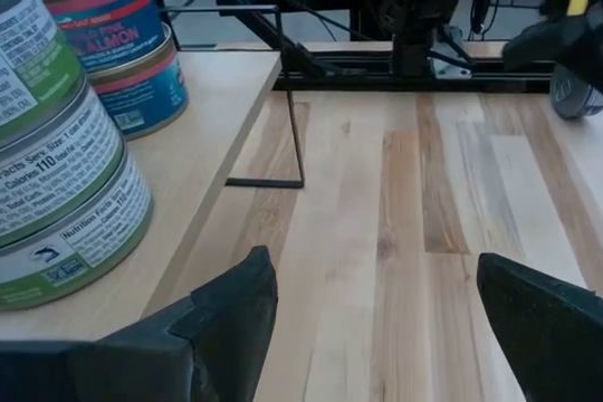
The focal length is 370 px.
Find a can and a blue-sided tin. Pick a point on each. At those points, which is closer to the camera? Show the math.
Can: at (140, 88), depth ~ 20.5 cm
Blue-sided tin: at (111, 27), depth ~ 18.1 cm
Comparison: 18.1 < 20.5
Answer: blue-sided tin
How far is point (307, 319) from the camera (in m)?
0.288
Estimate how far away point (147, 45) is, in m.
0.199
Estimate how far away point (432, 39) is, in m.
0.506
